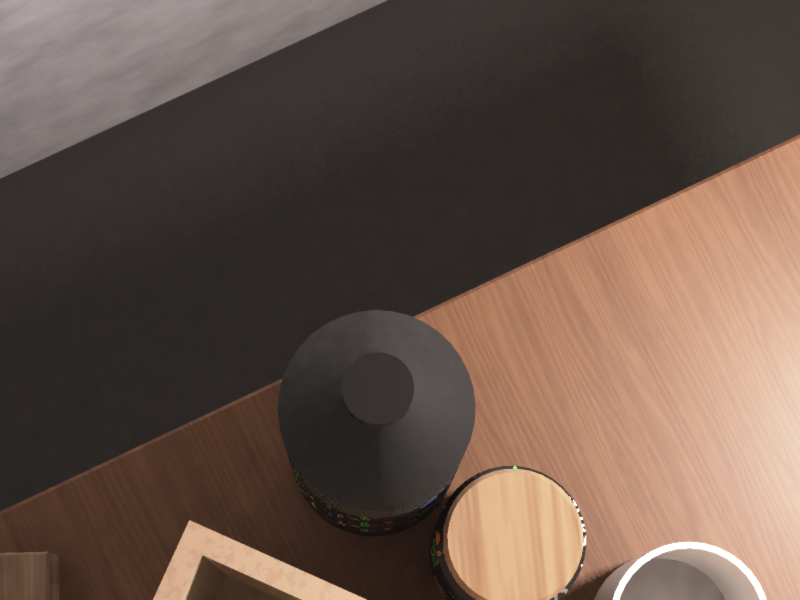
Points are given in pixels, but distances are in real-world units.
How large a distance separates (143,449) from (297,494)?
0.281 ft

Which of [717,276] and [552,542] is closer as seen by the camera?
[552,542]

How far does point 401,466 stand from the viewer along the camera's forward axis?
1.118m

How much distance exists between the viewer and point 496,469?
1.246 meters

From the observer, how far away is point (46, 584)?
131.7 cm

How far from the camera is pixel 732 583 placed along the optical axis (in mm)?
1313

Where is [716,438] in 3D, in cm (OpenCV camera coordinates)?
(16.9, 7.4, 138.2)

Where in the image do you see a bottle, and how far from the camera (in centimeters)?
[375,420], 106.8 centimeters

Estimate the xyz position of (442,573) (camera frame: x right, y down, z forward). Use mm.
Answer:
(21, 132, 1249)

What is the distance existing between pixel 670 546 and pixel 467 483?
10.5cm

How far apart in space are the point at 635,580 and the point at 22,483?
2.448 ft

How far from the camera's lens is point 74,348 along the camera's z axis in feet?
6.570

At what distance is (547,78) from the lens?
2.040 meters

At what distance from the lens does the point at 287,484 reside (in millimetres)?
1375

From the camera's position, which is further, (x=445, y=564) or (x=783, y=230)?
(x=783, y=230)

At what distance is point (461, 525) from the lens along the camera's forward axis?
48.16 inches

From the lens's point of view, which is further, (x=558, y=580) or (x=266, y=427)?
(x=266, y=427)

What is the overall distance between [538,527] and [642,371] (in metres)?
0.189
